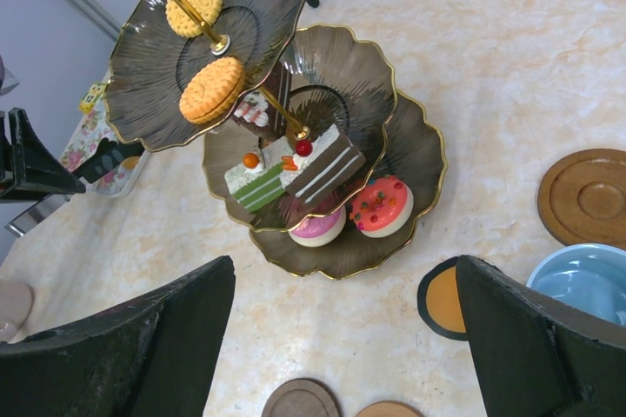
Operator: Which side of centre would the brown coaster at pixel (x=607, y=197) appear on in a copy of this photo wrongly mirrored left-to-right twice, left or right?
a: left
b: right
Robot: b
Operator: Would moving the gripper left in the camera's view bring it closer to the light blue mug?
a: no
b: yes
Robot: a
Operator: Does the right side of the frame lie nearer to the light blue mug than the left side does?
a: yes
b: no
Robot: a
